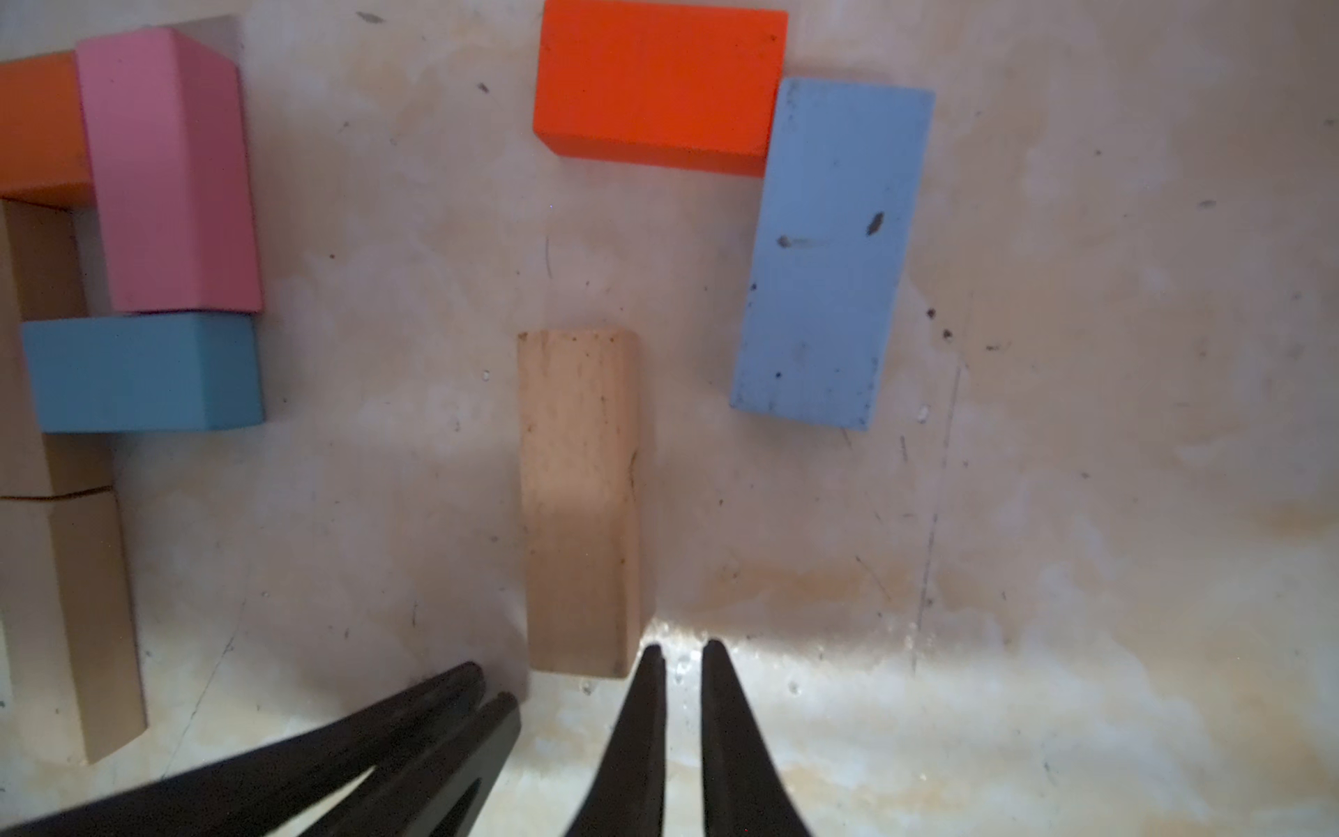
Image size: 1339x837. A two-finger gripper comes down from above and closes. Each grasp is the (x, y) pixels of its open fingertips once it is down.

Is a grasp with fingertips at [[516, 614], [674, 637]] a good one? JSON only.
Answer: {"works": true}

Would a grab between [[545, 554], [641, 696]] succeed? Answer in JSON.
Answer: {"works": false, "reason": "finger_hits_object"}

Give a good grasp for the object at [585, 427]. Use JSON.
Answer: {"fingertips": [[501, 492], [683, 501]]}

